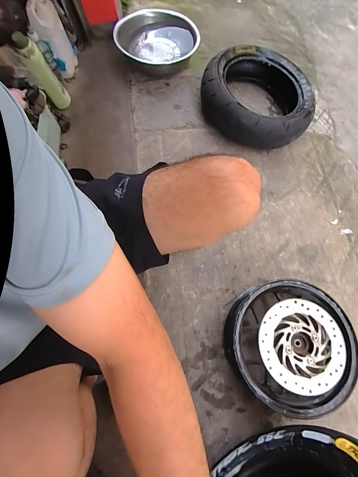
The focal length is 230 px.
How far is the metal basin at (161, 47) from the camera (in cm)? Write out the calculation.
Endpoints: (113, 40), (200, 40)
True size ≈ 36.6 cm
Size in the image = 200 − 113 = 87 px
Depth = focal length × true size ÷ size in the image = 230 × 36.6 ÷ 87 = 96.8 cm
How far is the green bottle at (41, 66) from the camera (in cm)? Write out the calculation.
Endpoints: (14, 32), (65, 109)
True size ≈ 33.3 cm
Size in the image = √((65 − 14)² + (109 − 32)²) = 92 px
Depth = focal length × true size ÷ size in the image = 230 × 33.3 ÷ 92 = 83.2 cm
